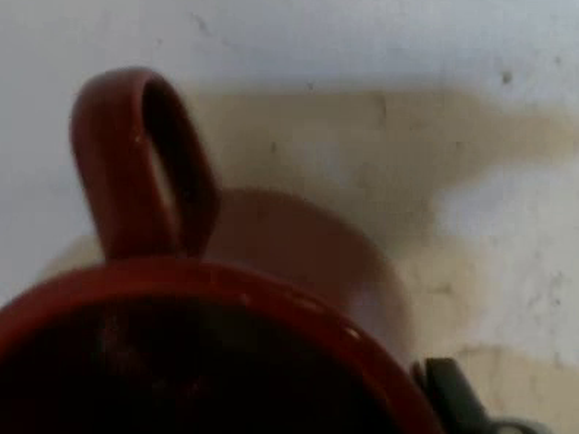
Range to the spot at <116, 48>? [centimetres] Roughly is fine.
Approximately 22 centimetres
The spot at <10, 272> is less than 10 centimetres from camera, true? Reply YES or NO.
NO
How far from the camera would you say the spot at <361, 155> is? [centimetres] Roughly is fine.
Approximately 23 centimetres
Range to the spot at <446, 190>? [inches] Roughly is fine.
Approximately 9 inches
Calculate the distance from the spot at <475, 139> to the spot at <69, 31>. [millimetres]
Approximately 106 millimetres
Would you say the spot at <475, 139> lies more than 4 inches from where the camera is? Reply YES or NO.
YES
